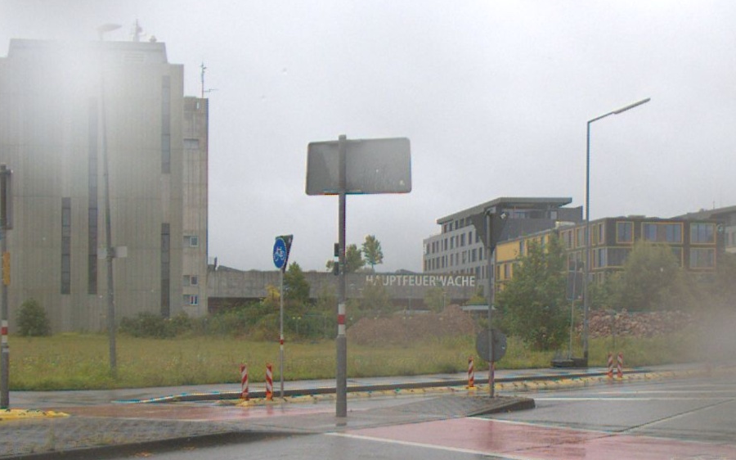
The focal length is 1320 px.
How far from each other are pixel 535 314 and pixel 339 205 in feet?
125

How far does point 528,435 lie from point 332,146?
5503mm

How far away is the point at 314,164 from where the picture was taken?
21226 millimetres

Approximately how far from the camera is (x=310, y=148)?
834 inches

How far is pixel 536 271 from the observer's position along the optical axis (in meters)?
59.4

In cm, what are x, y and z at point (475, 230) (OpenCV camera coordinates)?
(199, 1, 2438)

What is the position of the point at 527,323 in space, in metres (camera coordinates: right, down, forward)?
(7.00, 3.91, 57.90)

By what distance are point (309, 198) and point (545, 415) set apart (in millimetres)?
5529

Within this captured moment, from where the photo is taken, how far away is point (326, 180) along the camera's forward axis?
2112 centimetres

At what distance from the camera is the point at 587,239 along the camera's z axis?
154ft

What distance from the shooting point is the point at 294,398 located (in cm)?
3085

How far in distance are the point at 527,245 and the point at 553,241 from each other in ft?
4.18

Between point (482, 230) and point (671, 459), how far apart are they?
914 cm

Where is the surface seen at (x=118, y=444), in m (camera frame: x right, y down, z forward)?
(-2.82, 2.30, 14.82)

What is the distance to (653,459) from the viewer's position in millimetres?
15705

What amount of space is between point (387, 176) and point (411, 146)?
601mm

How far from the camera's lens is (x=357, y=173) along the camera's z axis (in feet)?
68.5

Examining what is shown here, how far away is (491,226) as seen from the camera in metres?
24.1
